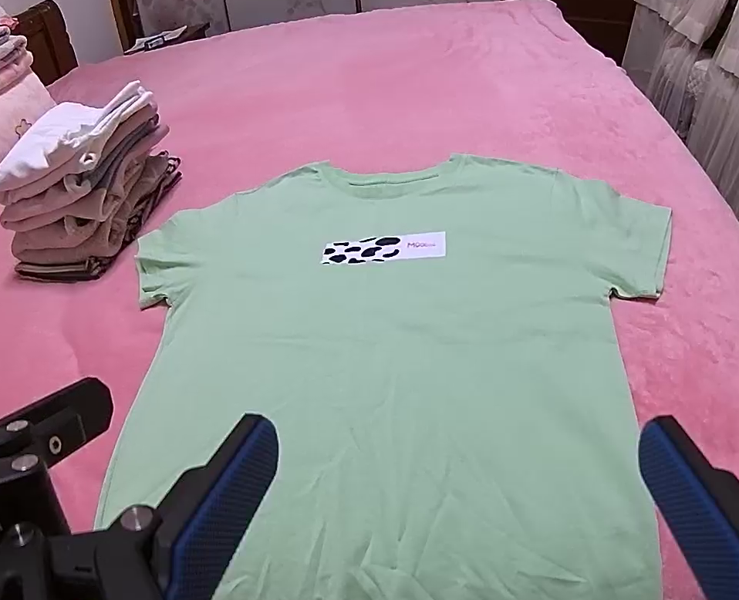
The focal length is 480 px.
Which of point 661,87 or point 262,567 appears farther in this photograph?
point 661,87

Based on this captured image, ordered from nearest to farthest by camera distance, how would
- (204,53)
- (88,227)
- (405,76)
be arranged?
1. (88,227)
2. (405,76)
3. (204,53)

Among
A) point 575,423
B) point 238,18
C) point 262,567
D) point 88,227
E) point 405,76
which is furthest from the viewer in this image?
point 238,18

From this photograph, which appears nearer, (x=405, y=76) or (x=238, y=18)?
(x=405, y=76)

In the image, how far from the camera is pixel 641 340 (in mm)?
376

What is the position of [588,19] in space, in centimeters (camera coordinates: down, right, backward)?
(-176.5, 128.6, -233.0)

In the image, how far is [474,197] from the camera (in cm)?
54.9

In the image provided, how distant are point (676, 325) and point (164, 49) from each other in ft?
6.370

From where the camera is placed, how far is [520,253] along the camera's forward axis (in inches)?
18.80

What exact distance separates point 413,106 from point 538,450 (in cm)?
63.7

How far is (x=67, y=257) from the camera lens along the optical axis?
0.601 m

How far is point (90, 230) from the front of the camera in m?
0.573

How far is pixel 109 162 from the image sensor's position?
1.862 feet

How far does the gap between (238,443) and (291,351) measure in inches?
13.24

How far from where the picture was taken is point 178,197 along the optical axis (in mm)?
703

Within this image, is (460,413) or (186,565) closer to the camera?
(186,565)

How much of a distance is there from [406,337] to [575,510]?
21.4 centimetres

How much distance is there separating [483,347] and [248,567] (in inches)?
10.75

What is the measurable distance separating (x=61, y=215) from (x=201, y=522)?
2.092 ft

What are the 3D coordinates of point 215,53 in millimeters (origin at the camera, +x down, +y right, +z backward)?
(-794, -544, -1356)

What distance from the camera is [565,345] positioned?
1.283 feet

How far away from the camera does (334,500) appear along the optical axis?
336 mm

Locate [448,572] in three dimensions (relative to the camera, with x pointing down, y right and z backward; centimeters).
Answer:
(19.1, 4.7, -28.8)
